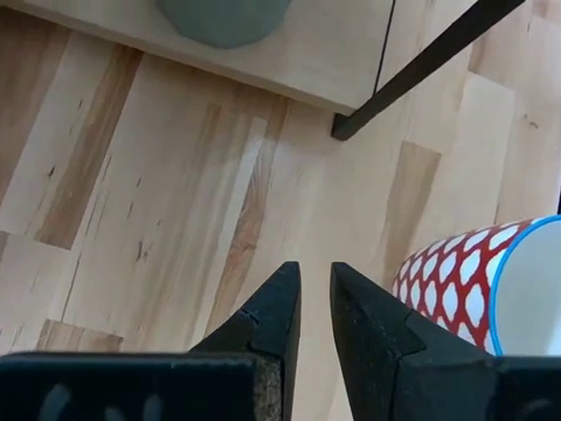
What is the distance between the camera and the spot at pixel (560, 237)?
approx. 16.7 centimetres
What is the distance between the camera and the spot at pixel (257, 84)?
approx. 21.2 centimetres
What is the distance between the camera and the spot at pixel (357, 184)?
approx. 25.6 centimetres
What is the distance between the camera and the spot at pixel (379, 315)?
approx. 7.2 centimetres
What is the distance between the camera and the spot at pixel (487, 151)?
approx. 27.7 centimetres
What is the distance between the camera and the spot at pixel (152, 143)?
approx. 23.6 centimetres
